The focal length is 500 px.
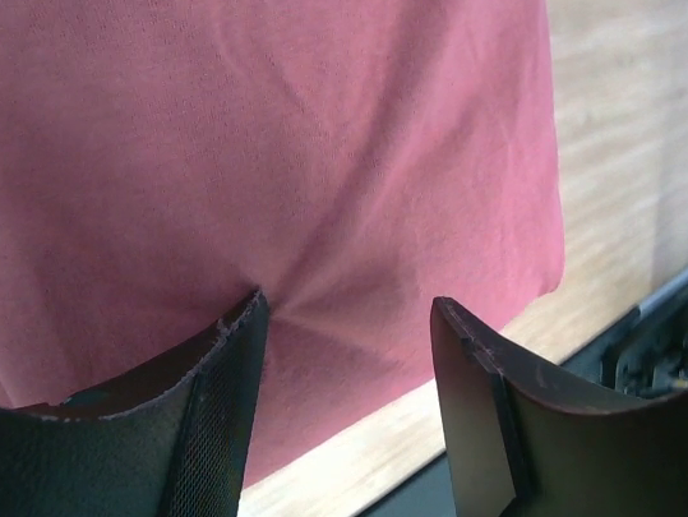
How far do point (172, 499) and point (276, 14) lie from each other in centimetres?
11.6

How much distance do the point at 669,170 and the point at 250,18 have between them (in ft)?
0.900

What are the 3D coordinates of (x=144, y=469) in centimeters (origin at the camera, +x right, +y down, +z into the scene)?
(-2.5, 2.6, 6.4)

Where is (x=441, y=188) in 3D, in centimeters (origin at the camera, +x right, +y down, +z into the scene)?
(3.6, -2.6, 18.2)

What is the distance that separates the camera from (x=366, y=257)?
17.0cm

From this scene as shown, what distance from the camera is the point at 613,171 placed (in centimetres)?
25.6

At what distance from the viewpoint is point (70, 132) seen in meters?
0.114

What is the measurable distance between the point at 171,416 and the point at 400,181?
11.7 centimetres

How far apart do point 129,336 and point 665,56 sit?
28.8 cm

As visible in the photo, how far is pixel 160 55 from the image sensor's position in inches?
4.72

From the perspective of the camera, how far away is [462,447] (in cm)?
10.8

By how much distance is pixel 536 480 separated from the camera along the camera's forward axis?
0.067 meters

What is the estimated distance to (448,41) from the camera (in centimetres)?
16.5

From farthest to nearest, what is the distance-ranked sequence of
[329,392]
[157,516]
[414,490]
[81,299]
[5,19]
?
[414,490], [329,392], [81,299], [5,19], [157,516]

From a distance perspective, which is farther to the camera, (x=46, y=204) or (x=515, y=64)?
(x=515, y=64)

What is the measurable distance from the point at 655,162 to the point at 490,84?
0.517ft

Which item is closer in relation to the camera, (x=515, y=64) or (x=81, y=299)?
(x=81, y=299)

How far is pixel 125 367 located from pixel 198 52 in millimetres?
84

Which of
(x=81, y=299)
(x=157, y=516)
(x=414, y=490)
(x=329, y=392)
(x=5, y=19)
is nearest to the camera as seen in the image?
(x=157, y=516)

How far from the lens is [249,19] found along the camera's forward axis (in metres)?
0.129

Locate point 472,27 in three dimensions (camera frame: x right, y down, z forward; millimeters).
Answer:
(45, -81, 170)

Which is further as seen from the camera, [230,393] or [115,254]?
[115,254]

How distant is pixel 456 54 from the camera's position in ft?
0.553
